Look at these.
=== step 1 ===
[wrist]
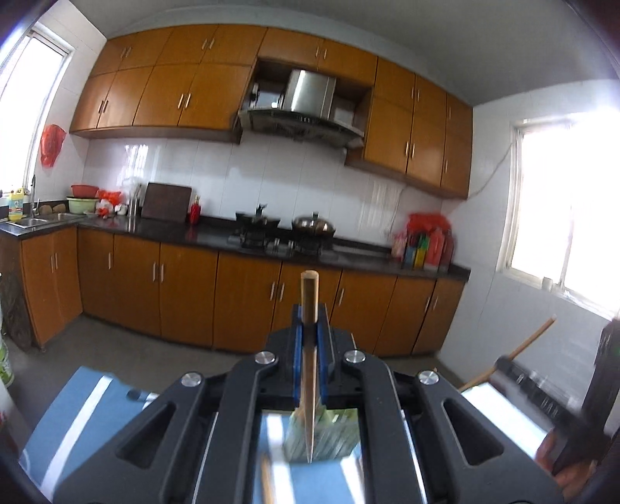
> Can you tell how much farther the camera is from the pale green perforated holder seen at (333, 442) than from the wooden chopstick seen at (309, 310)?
0.19 m
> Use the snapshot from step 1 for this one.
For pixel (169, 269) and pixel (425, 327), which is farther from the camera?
pixel (425, 327)
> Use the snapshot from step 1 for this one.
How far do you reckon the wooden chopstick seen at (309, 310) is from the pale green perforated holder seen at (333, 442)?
0.35 m
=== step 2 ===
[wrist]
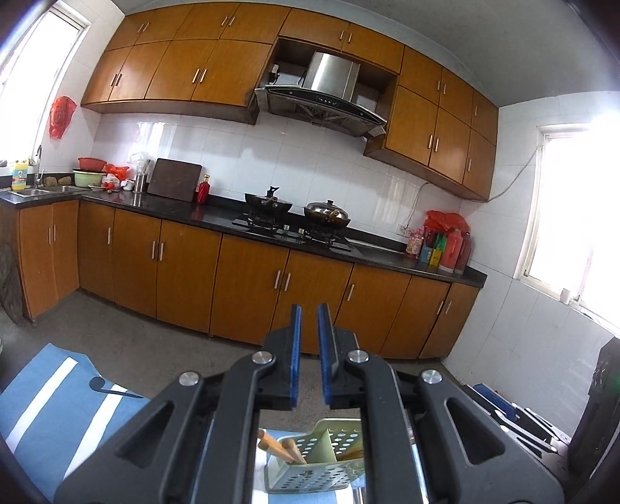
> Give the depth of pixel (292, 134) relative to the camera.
1.63 m
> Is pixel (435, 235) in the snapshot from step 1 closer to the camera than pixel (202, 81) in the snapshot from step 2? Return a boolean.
false
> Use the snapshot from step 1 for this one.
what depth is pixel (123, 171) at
1.52 m
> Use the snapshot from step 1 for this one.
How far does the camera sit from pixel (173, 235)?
1.30 m
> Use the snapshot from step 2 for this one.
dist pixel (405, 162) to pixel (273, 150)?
0.97 m
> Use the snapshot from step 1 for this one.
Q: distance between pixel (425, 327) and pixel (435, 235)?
0.75 m
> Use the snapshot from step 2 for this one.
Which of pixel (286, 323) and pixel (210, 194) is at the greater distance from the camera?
pixel (210, 194)
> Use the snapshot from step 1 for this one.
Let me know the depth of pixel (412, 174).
1.62 m
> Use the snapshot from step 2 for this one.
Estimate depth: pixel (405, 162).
1.54 m
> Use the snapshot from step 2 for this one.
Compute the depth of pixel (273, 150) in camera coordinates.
1.65 m
